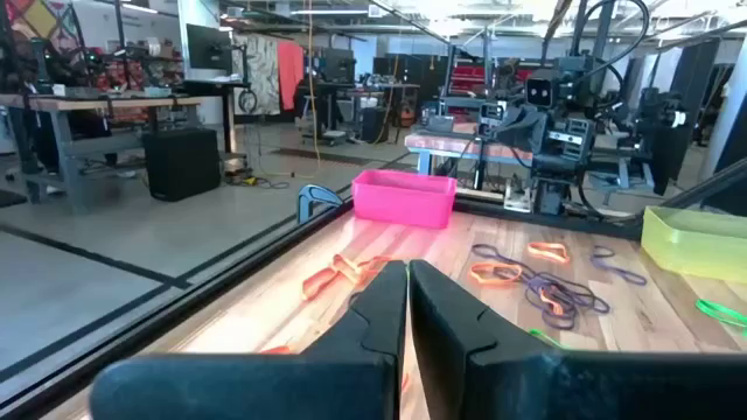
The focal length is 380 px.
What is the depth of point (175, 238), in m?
2.62
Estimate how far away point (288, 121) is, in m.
5.70
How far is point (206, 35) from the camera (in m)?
3.82
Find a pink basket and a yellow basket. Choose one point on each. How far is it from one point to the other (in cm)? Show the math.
Pink basket: at (398, 197), depth ≈ 65.8 cm
Yellow basket: at (693, 240), depth ≈ 52.5 cm
Offset in the image plane ≈ 41.2 cm
Depth offset = 65.8 - 52.5 = 13.3 cm
Straight-line distance = sqrt(offset in the image plane^2 + depth offset^2) = sqrt(41.2^2 + 13.3^2) = 43.3 cm
